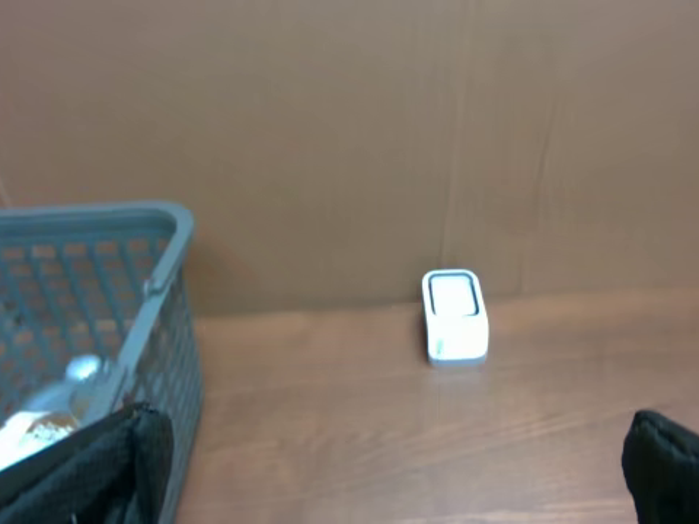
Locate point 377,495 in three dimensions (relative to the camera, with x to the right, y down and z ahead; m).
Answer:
(0.033, 0.272, 0.547)

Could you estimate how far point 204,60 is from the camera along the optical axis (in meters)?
0.617

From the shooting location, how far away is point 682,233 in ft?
2.498

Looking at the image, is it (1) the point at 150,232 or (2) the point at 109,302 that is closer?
(1) the point at 150,232

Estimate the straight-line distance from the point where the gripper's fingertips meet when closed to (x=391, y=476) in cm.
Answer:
52.3

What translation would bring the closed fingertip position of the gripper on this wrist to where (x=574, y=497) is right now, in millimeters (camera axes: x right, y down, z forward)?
(253, 240, 429)

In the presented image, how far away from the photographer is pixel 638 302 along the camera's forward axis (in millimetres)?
790

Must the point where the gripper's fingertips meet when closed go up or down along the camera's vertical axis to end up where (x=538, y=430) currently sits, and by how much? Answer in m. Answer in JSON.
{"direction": "down", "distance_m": 0.187}

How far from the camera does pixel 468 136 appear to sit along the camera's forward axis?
66.4cm

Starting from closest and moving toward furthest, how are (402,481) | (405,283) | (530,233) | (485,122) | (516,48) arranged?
(402,481), (516,48), (485,122), (530,233), (405,283)

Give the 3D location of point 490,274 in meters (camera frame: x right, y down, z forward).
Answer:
(0.243, 0.021, 0.800)

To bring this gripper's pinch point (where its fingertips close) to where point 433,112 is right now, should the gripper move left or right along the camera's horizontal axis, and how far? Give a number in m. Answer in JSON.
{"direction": "right", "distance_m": 0.108}

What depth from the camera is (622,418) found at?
1.979 ft

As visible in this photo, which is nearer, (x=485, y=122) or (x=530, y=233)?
(x=485, y=122)

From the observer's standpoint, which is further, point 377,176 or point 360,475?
point 377,176

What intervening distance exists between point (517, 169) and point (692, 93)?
0.265 m

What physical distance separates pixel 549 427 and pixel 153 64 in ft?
2.280

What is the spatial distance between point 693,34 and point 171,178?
74.6 centimetres

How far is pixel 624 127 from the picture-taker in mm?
657

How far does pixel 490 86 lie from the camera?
0.626 m

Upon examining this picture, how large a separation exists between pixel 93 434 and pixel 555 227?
77.4 cm

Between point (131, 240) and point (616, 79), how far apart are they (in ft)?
2.174

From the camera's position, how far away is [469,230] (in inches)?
29.57

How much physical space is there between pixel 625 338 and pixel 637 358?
0.044 m

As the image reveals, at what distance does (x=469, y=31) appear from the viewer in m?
0.587

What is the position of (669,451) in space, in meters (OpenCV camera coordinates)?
(0.055, 0.033, 0.076)

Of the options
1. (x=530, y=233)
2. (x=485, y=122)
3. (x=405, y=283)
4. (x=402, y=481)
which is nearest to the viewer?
(x=402, y=481)
